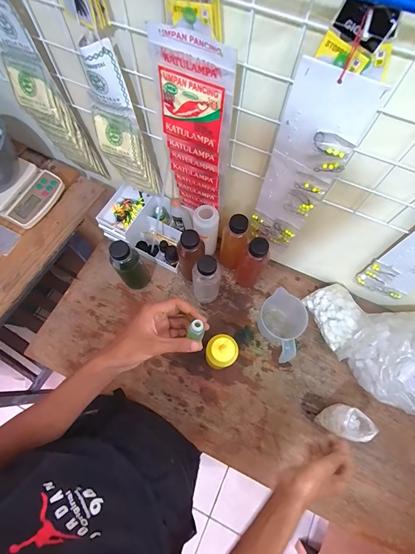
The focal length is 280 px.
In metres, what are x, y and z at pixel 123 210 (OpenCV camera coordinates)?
(-0.220, -0.175, 0.724)

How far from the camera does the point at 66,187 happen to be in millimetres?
734

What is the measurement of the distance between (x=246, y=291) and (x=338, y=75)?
0.513 metres

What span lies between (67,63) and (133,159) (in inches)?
7.00

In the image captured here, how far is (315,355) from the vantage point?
0.678 meters

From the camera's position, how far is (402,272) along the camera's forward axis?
538 millimetres

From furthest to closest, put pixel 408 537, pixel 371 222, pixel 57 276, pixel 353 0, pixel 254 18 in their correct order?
pixel 57 276
pixel 408 537
pixel 371 222
pixel 254 18
pixel 353 0

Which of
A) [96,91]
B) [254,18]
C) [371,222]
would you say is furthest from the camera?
[371,222]

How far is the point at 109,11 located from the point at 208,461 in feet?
4.721

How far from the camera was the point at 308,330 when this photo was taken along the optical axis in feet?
2.310

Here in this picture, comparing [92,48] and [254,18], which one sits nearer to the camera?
[254,18]

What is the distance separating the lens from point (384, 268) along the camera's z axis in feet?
1.832

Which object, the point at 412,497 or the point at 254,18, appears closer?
the point at 254,18

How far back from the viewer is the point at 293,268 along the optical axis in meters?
0.759

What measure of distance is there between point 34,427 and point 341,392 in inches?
24.61

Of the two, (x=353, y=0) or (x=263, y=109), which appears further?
(x=263, y=109)

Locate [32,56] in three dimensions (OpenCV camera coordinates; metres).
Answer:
(-0.302, -0.379, 0.477)

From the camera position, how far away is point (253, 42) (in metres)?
0.335

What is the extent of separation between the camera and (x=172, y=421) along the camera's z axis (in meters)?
0.624

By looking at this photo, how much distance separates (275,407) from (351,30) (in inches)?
25.86

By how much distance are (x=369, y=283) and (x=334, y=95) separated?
436 millimetres

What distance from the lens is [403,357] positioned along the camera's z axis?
532 mm

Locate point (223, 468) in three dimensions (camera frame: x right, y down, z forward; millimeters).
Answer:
(70, 838, 1202)
